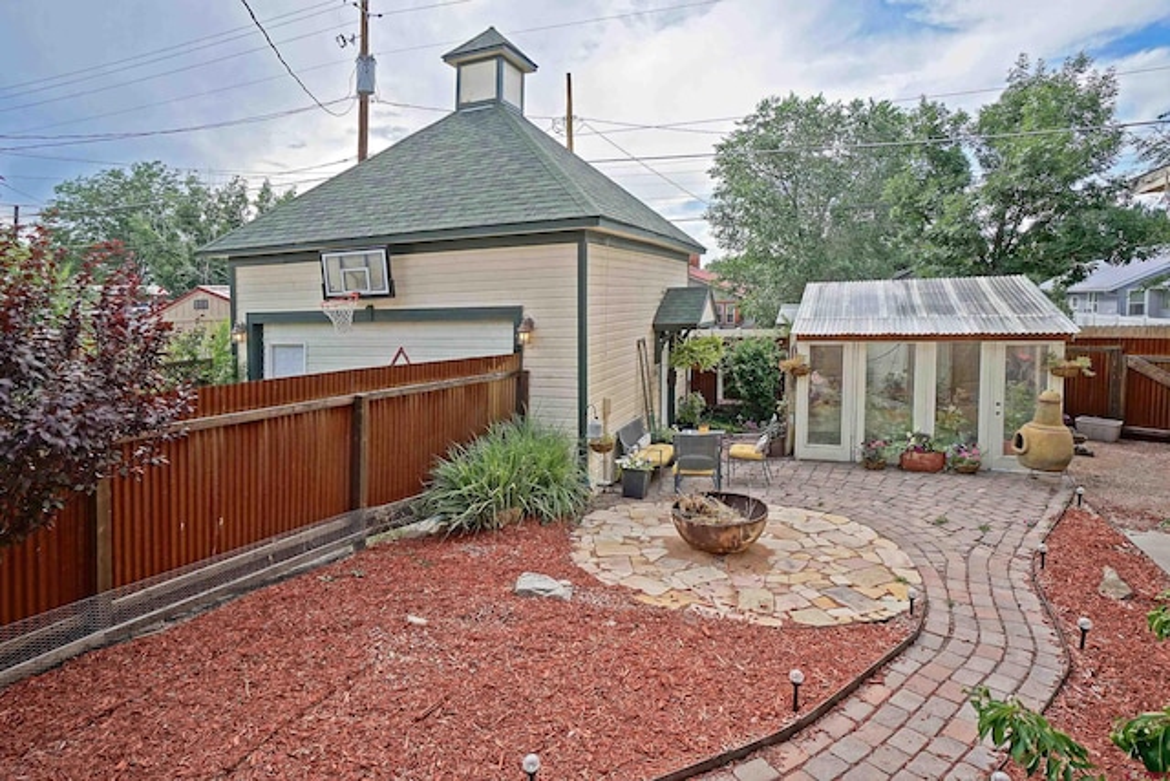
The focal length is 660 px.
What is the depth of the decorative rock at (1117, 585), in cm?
543.0
